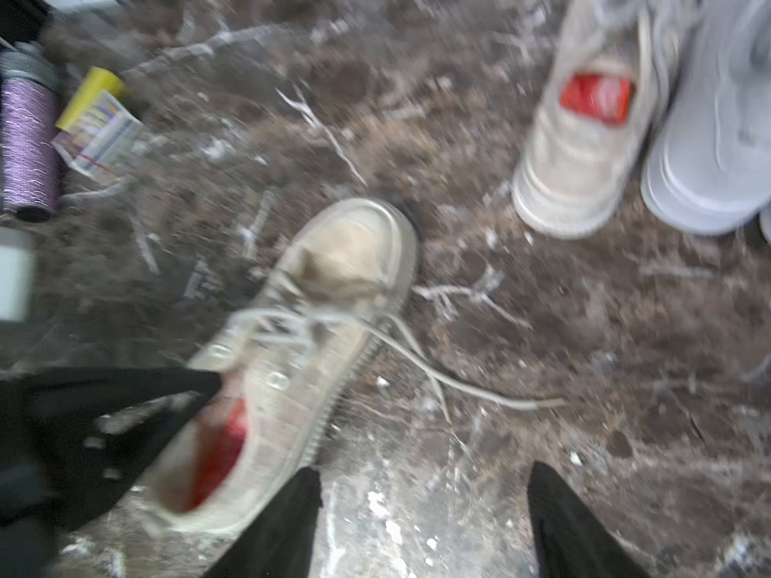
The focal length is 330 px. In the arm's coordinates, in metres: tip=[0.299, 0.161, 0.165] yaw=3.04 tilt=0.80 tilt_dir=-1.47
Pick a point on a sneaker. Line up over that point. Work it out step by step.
Sneaker: pixel (621, 41)
Where the gripper would land: (462, 438)
Error right in the image ≈ 0.115 m
Error up in the image ≈ 0.226 m
Image right, in the arm's axes = (cos(yaw), sin(yaw)) = (cos(3.04), sin(3.04)) = (-0.995, 0.101)
Image up, in the arm's axes = (-sin(yaw), cos(yaw)) = (-0.101, -0.995)
Move = error right · image right + error up · image up = 0.115 · (-0.995, 0.101) + 0.226 · (-0.101, -0.995) = (-0.137, -0.213) m
Goal = tip + move = (0.299, 0.161) + (-0.137, -0.213) = (0.162, -0.052) m
Distance to move = √((-0.137)² + (-0.213)²) = 0.253 m
Lined up before the move (within 0.02 m)? 0.253 ≥ 0.02, so no
